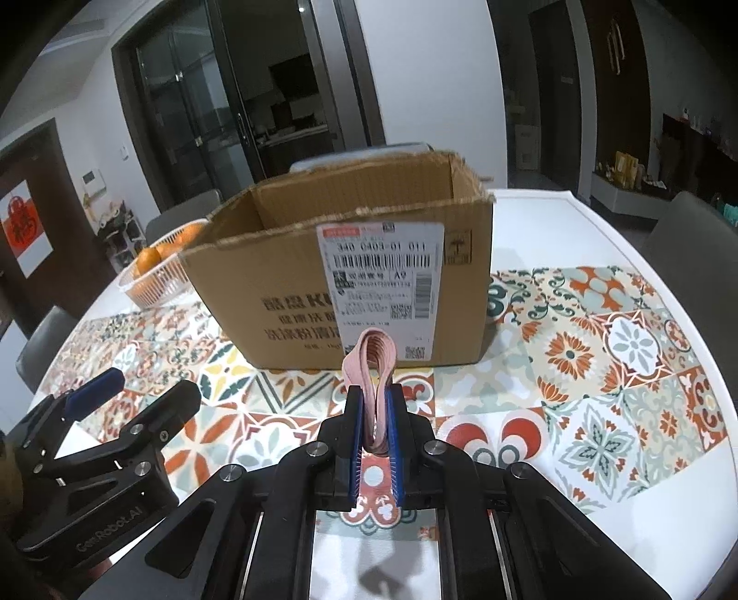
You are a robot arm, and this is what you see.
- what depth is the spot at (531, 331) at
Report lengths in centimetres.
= 25.3
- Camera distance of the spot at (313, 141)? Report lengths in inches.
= 109.3
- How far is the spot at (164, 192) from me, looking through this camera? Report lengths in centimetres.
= 142.7
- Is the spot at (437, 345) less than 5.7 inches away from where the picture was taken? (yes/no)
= no
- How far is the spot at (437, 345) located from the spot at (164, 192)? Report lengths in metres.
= 2.106
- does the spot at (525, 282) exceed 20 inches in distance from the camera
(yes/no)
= no
